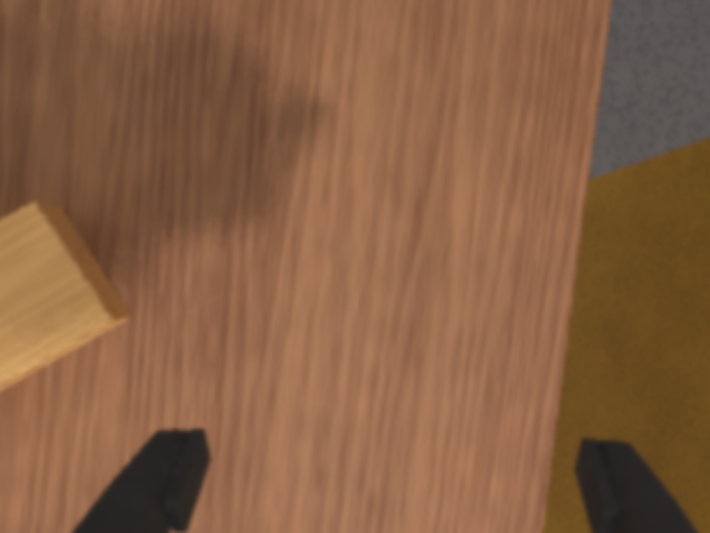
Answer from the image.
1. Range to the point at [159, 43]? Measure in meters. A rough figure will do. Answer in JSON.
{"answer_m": 0.28}
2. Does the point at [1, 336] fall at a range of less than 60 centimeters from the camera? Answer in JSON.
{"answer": true}
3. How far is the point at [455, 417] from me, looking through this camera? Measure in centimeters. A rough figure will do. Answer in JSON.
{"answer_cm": 29}
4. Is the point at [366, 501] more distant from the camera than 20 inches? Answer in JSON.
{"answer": false}
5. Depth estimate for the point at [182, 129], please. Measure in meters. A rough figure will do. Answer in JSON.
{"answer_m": 0.28}
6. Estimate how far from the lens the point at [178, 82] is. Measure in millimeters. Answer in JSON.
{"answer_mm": 281}
